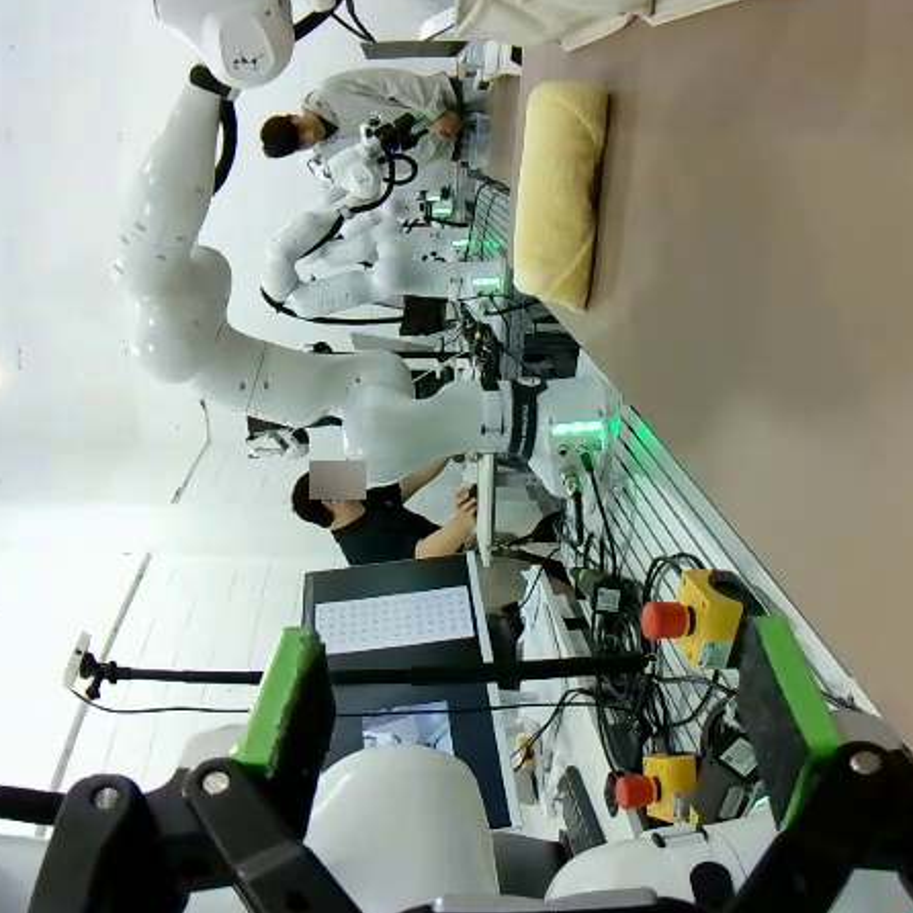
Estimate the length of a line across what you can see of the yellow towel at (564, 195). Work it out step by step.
Physical span ≈ 8.0 cm
Opposite edges: (516, 190), (597, 199)
Span in the image = √((597 - 516)² + (199 - 190)²) = 81 px
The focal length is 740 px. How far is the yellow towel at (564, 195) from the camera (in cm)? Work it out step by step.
Depth = focal length · physical span / span in the image = 740 · 8.0 / 81 = 73.1 cm
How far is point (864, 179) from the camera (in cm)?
30.3
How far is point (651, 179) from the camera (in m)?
0.569
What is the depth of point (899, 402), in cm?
28.8
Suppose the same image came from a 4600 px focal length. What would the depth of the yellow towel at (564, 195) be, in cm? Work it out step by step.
Depth = focal length · physical span / span in the image = 4600 · 8.0 / 81 = 454.3 cm
